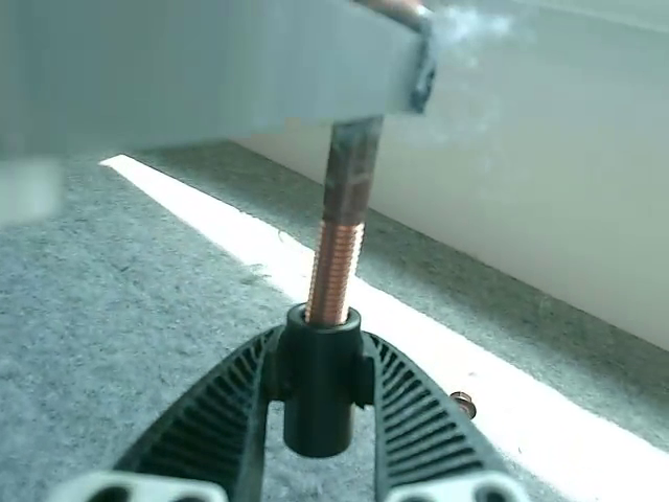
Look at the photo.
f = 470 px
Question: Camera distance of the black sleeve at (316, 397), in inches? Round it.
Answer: 5 inches

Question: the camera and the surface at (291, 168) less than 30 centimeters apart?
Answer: no

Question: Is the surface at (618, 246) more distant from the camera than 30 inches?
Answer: no

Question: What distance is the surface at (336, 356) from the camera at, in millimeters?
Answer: 114 millimeters

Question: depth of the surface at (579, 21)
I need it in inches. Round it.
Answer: 15 inches

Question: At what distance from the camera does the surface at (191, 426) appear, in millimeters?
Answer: 86 millimeters

